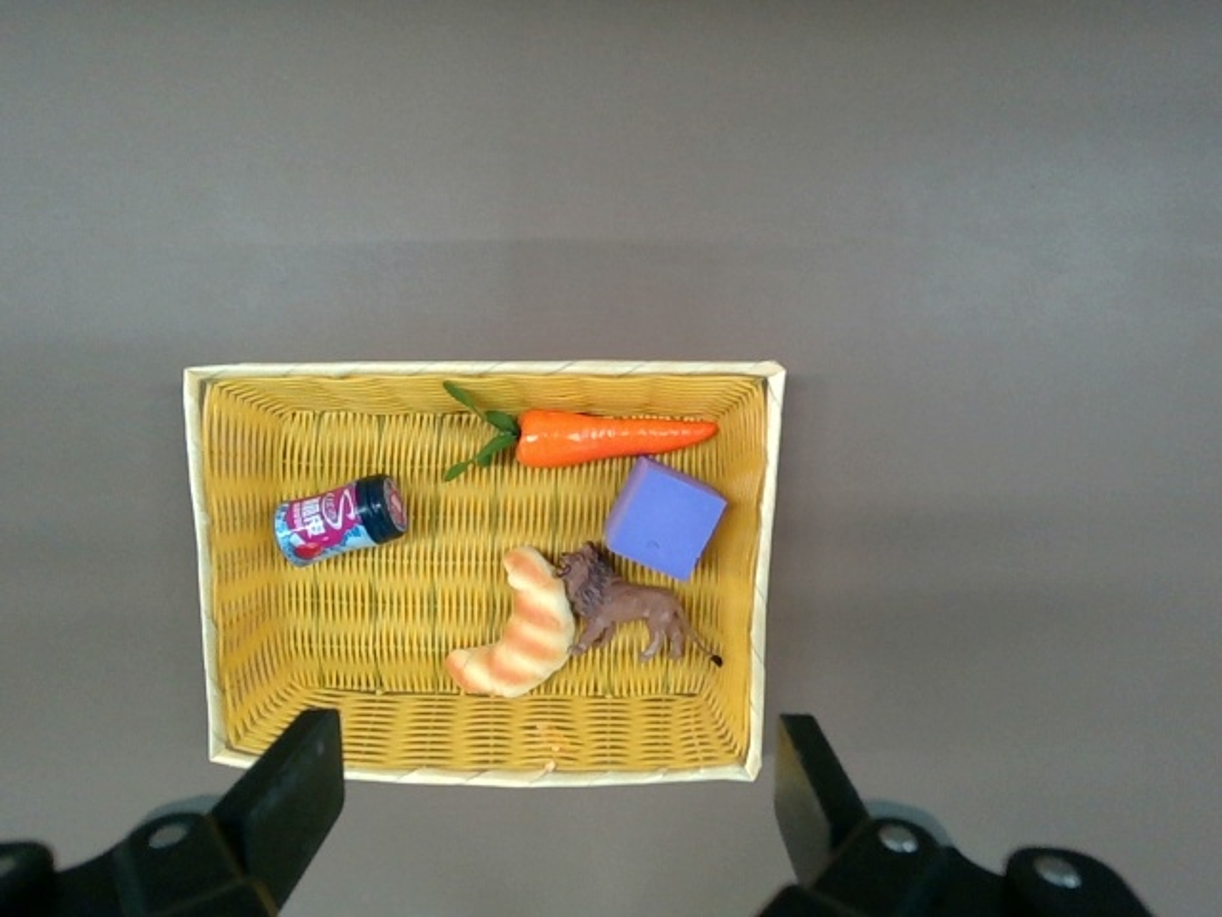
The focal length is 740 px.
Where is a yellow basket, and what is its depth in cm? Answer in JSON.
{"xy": [350, 631], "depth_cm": 56.5}
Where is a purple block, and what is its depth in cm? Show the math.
Pixel: (663, 516)
Edges: (617, 497), (706, 541)
Size in pixels = sqrt((706 - 617)**2 + (541 - 497)**2) = 99 px
Actual size ~ 6.7 cm
Distance from the camera = focal length * actual size / size in pixels = 740 * 6.7 / 99 = 50.1 cm
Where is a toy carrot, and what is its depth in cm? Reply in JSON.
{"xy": [548, 438], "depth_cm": 51.0}
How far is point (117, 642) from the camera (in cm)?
56.8
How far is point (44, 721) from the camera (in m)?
0.58
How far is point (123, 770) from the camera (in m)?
0.58
